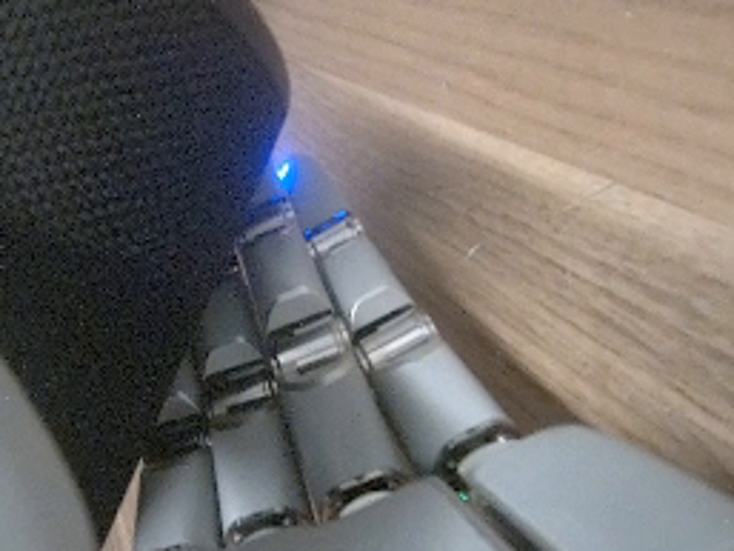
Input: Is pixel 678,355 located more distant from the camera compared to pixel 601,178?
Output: Nope.
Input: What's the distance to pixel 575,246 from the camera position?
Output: Around 16.5 cm.
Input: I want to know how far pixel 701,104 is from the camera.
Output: About 15.1 cm from the camera.
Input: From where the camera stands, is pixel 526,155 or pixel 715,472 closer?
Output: Pixel 715,472 sits closer.
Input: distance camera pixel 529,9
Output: About 19.4 cm.
